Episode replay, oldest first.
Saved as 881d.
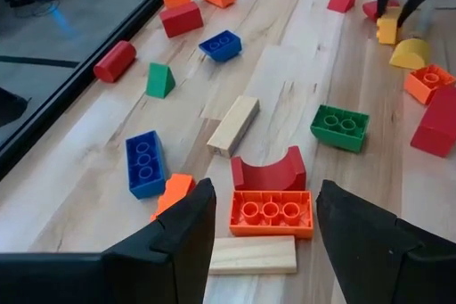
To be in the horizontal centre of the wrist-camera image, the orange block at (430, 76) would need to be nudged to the left.
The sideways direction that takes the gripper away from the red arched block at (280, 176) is left.
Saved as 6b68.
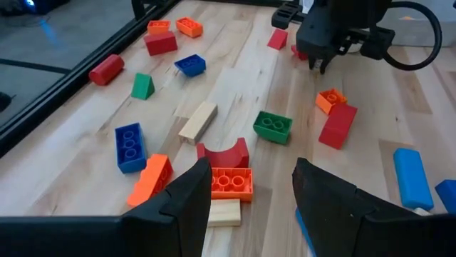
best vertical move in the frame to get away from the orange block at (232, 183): up
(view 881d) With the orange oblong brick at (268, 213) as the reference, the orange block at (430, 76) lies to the right in the picture.
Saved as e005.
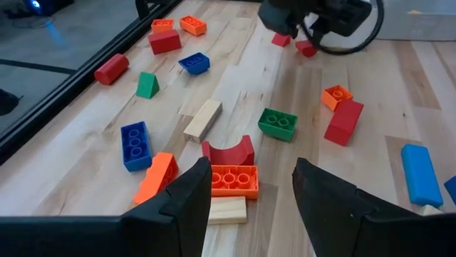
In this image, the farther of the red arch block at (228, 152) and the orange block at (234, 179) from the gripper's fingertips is the red arch block.
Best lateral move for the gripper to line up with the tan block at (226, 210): left.
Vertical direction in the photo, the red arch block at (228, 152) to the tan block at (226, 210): down.
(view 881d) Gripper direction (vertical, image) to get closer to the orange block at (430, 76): up.
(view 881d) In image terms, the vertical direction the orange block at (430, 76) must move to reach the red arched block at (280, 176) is down.
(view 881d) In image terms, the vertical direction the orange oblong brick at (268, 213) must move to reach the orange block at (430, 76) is up.
